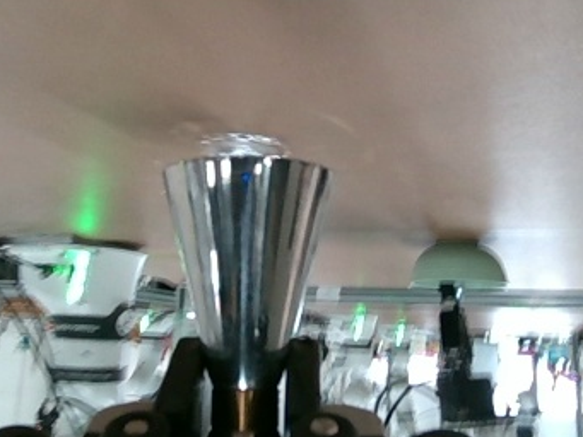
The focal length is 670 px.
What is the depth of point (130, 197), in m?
0.698
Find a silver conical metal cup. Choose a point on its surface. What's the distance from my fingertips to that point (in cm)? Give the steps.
Where the fingertips would meet: at (245, 402), depth ≈ 16.4 cm
Silver conical metal cup: at (245, 212), depth ≈ 14.6 cm
Forward = object depth − fingertip depth = 14.6 − 16.4 = -1.8 cm
Right of the fingertips ≈ 0.1 cm
Down from the fingertips ≈ -4.9 cm
Distance = √(forward² + right² + down²) = √((-1.8)² + 0.1² + (-4.9)²) = 5.2 cm
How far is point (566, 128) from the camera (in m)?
0.432
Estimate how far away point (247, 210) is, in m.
0.146
